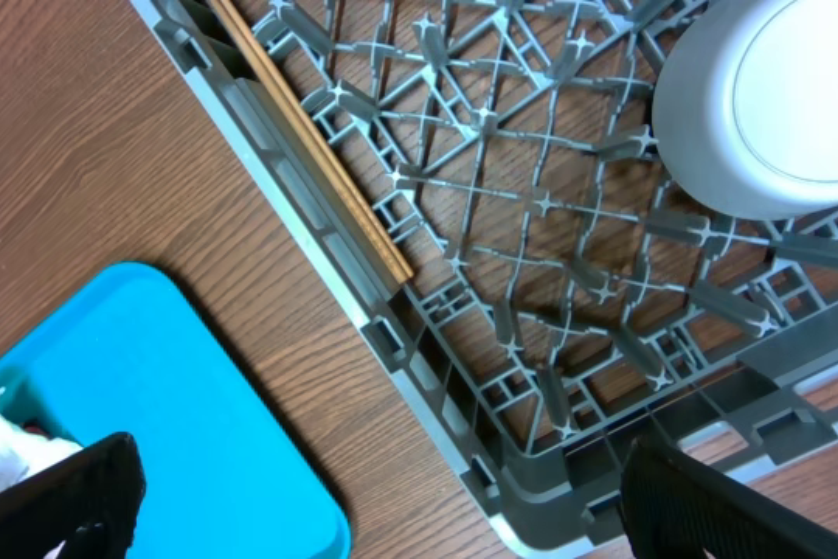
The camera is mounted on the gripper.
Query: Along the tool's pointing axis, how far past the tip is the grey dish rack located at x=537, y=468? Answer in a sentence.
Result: Along the tool axis, the grey dish rack located at x=537, y=468 sits beyond the tool tip by 17.8 cm.
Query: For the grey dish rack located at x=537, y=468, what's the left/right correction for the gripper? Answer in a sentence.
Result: Seen from the wrist camera, the grey dish rack located at x=537, y=468 is offset from the fingertips by 10.3 cm to the right.
